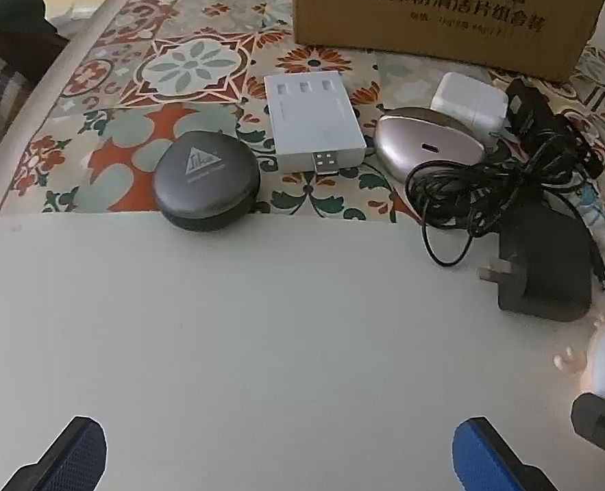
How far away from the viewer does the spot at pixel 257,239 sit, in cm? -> Around 20.5 cm.
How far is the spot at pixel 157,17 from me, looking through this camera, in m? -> Around 0.341 m.
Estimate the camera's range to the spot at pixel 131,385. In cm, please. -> Around 16.6 cm.
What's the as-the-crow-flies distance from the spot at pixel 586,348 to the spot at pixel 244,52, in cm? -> Around 29.8 cm.
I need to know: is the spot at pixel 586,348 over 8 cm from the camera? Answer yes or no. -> Yes.
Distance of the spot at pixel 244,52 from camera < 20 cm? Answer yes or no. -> No.
